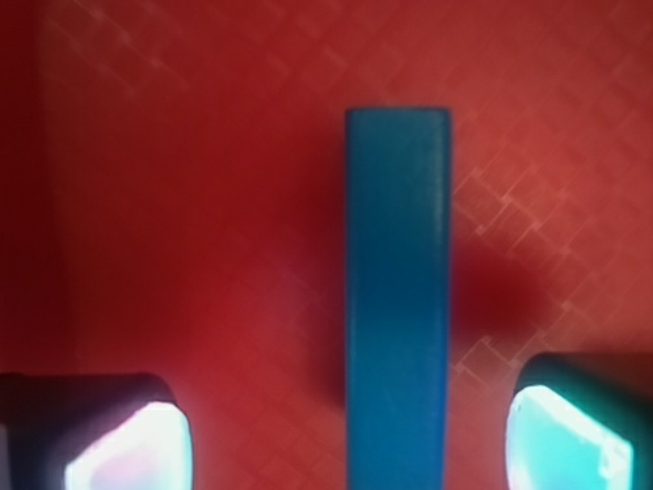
Q1. How far is the spot at pixel [262, 184] from where the picture was taken?
A1. Roughly 9.1 cm.

Q2. please estimate depth for the spot at pixel [67, 62]
A2. 8.9 cm from the camera.

Q3. depth from camera for the blue block at [396, 312]
A3. That's 7.6 cm.

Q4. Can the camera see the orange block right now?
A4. nope

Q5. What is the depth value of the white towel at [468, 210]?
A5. I can't tell, because I don't see any white towel.

